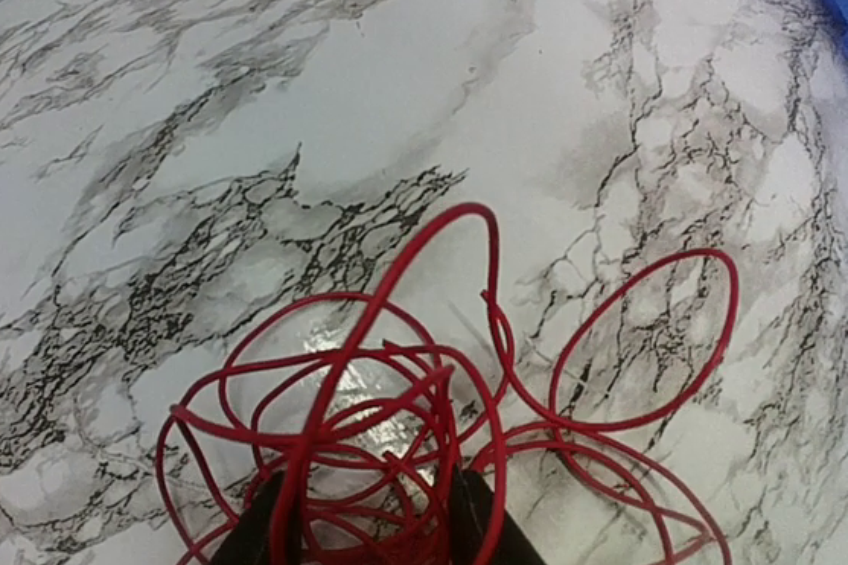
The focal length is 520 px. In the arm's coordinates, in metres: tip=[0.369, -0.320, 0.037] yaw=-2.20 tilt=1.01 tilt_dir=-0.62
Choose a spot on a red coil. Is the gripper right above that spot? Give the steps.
Red coil: at (413, 552)
Spot straight below the gripper: (378, 500)
Gap right in the image ≈ 0.008 m
Gap up in the image ≈ -0.013 m
Image right, in the arm's axes = (cos(yaw), sin(yaw)) = (cos(-2.20), sin(-2.20)) = (-0.589, -0.808)
Image up, in the arm's axes = (-sin(yaw), cos(yaw)) = (0.808, -0.589)
Move = gap right × image right + gap up × image up = 0.008 × (-0.589, -0.808) + (-0.013) × (0.808, -0.589) = (-0.015, 0.001) m
Goal = tip + move = (0.369, -0.320) + (-0.015, 0.001) = (0.354, -0.319) m
Length of the move = √((-0.015)² + 0.001²) = 0.015 m
Lined up (within 0.02 m)? 0.015 < 0.02, so yes
